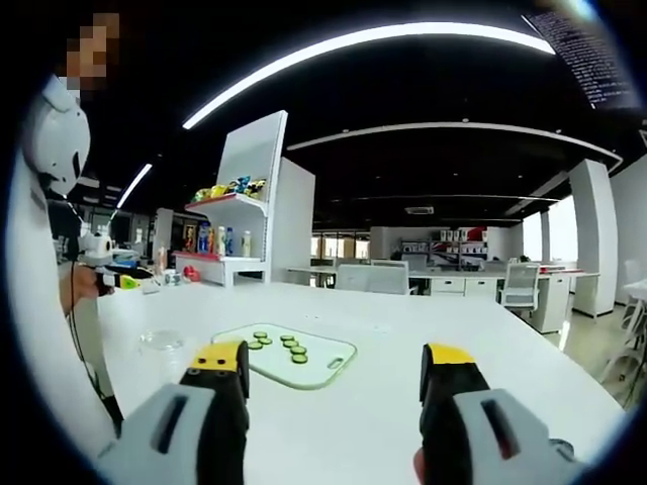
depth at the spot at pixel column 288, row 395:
0.240 m.
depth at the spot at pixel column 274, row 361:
0.332 m.
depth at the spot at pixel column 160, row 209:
5.122 m.
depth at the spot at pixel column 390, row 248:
5.737 m.
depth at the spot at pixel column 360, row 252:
5.562 m.
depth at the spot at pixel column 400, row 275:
1.172 m.
